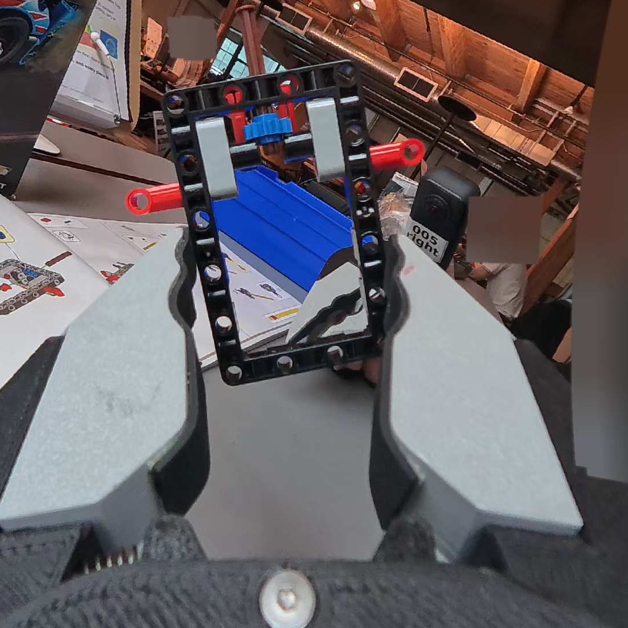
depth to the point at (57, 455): 3 inches
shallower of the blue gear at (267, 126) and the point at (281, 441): the blue gear at (267, 126)
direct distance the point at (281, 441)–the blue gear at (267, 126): 8 inches
